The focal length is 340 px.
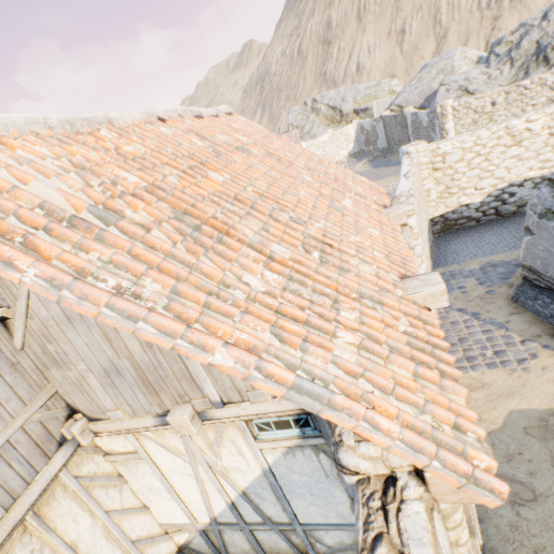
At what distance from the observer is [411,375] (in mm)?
2508

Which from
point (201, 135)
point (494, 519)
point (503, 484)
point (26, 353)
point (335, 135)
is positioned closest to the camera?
point (503, 484)

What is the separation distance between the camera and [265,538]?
168 inches

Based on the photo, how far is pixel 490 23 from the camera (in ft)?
146

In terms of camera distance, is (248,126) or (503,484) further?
(248,126)

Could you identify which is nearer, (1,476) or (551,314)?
(1,476)

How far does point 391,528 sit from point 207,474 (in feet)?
8.40

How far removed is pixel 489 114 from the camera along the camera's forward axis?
1908 cm

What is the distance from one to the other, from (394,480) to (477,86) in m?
28.6

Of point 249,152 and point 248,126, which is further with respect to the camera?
point 248,126

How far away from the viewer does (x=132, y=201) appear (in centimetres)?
280

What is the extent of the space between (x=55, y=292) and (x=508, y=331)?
7964mm

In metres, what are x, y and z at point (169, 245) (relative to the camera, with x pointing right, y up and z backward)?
(-0.78, 0.23, -2.46)

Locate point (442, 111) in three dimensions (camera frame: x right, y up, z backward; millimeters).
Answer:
(9375, 9371, -20001)

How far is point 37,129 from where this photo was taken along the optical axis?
3147 millimetres

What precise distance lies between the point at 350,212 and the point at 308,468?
370 cm

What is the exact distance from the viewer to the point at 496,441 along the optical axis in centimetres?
513

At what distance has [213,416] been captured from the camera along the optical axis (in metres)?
3.20

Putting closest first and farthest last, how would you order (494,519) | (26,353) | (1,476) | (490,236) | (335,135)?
1. (1,476)
2. (26,353)
3. (494,519)
4. (490,236)
5. (335,135)

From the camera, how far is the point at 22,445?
3113 mm

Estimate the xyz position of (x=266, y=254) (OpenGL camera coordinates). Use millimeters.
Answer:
(-94, 193, -3064)

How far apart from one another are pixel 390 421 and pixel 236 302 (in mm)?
1181

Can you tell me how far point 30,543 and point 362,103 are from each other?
4317 cm
